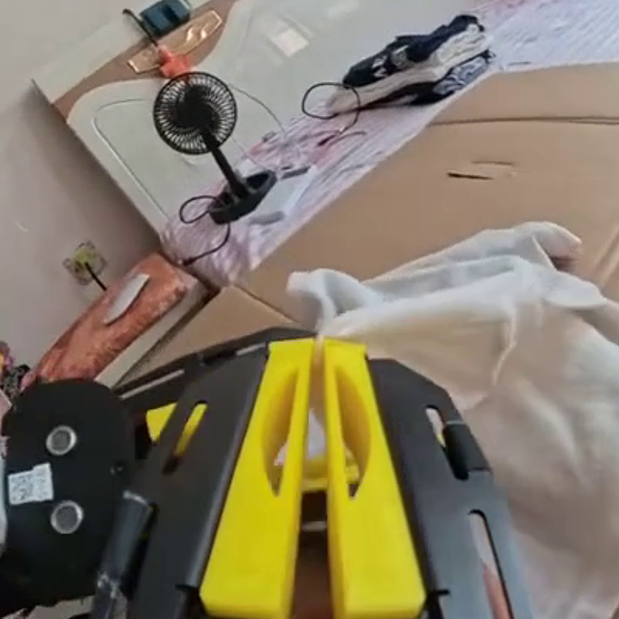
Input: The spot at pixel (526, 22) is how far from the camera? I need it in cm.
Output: 113.3 cm.
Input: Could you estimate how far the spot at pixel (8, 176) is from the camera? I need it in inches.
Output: 42.8 in.
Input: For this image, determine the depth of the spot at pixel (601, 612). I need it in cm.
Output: 16.2 cm.
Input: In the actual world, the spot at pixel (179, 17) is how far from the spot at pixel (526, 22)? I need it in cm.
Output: 106.8 cm.
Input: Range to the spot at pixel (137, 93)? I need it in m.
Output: 1.110 m.
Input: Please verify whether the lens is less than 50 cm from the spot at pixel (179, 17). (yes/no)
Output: No.
